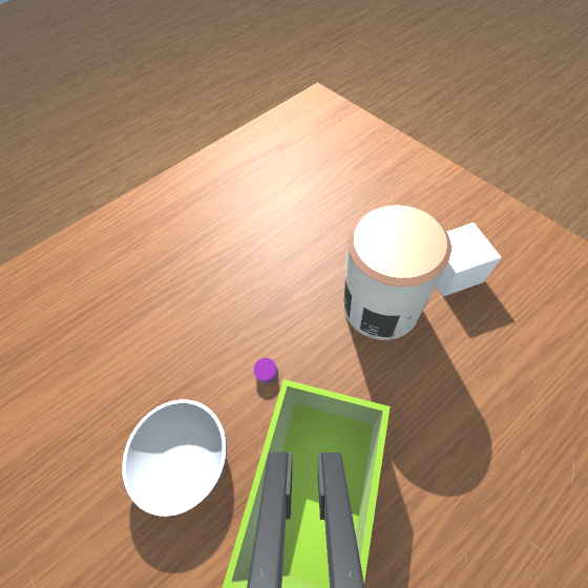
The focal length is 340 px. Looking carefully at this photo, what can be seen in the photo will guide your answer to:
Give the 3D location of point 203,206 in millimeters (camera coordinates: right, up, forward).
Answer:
(-116, 112, 438)

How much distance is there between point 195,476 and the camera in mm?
284

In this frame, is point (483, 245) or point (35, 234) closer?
point (483, 245)

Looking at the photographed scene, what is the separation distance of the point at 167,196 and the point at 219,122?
5.378 ft

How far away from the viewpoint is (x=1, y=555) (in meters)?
0.273

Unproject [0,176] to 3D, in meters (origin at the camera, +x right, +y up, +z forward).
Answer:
(-1.553, 0.620, 1.817)

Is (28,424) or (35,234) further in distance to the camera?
(35,234)

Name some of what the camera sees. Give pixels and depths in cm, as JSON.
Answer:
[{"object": "can", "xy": [393, 269], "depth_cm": 23.8}, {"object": "bin", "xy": [305, 436], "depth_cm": 29.2}, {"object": "bowl", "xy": [174, 458], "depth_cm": 29.2}, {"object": "cap", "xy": [266, 371], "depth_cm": 31.2}, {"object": "cube", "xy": [467, 259], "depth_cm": 31.1}]

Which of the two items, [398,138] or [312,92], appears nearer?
[398,138]

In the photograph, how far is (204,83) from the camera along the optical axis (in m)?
2.062

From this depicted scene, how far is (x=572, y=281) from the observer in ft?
1.112

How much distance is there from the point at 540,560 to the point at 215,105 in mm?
2199

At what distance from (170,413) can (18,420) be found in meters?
0.158

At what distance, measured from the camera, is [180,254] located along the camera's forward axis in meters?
0.403

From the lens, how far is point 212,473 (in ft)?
0.914

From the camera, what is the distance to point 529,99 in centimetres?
170.9

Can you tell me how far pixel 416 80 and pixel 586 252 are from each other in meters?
1.926

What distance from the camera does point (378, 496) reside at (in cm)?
26.8
